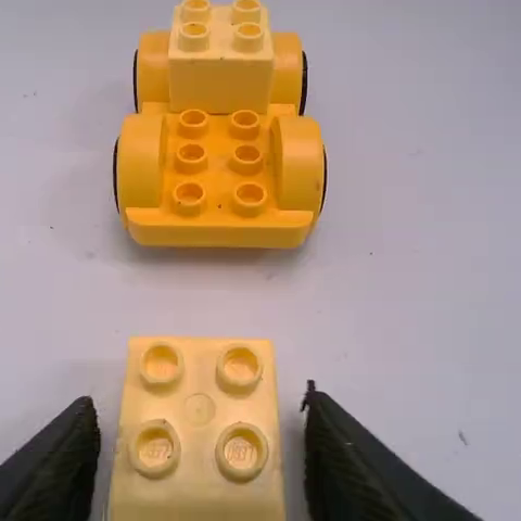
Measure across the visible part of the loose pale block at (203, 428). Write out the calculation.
Real span ~ 3.1 cm
Opposite edges: (118, 428), (279, 428)
Span in the image = 279 - 118 = 161 px
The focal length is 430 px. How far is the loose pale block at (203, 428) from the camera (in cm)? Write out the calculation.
Distance = focal length * real span / span in the image = 430 * 3.1 / 161 = 8.3 cm
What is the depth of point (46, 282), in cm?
12.5
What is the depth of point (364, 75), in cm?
18.8
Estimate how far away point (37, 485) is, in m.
0.06
